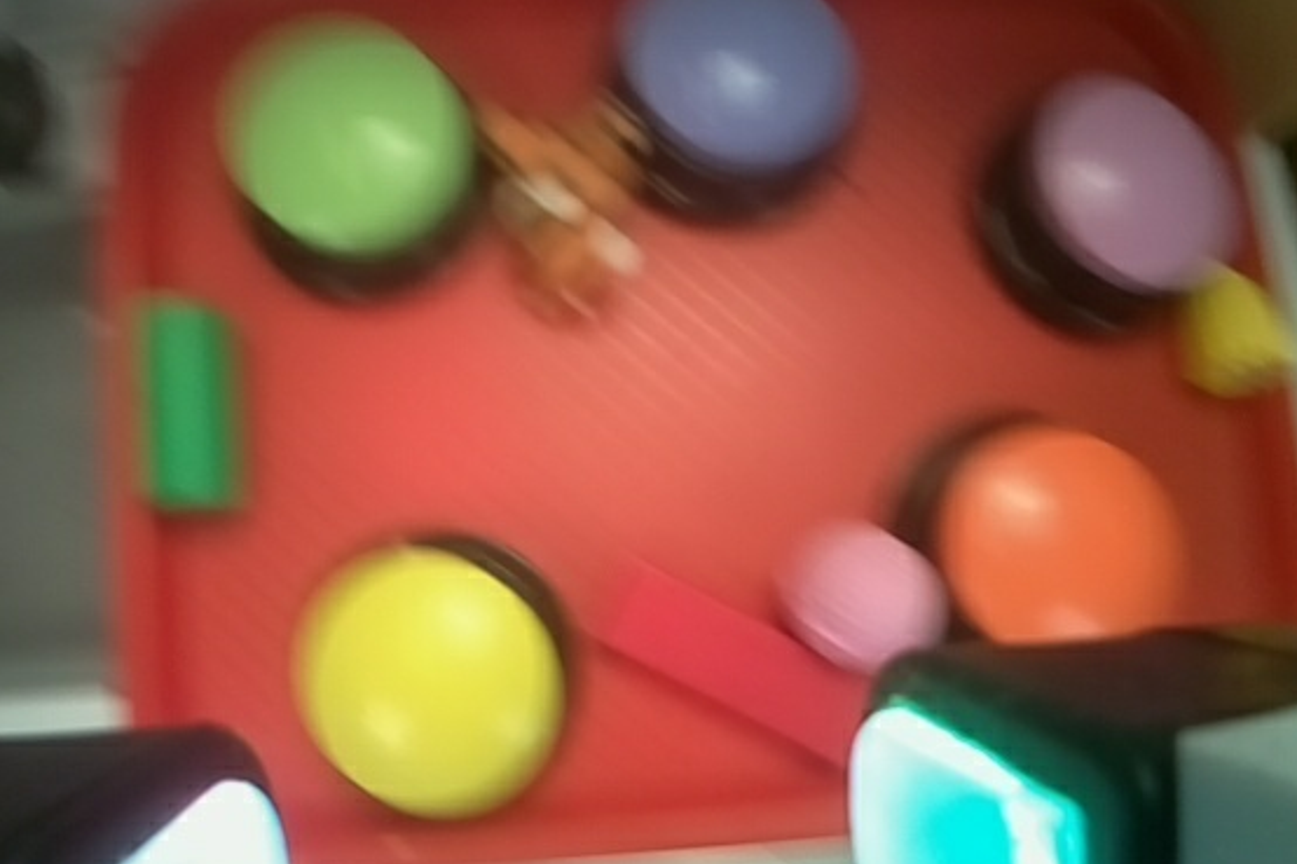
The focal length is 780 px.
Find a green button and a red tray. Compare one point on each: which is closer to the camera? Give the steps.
Green button: at (350, 144), depth ≈ 22.8 cm
Red tray: at (766, 385), depth ≈ 25.8 cm
Comparison: 22.8 < 25.8
Closer: green button
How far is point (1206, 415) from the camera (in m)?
0.261
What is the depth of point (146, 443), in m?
0.231
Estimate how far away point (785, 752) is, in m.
0.244
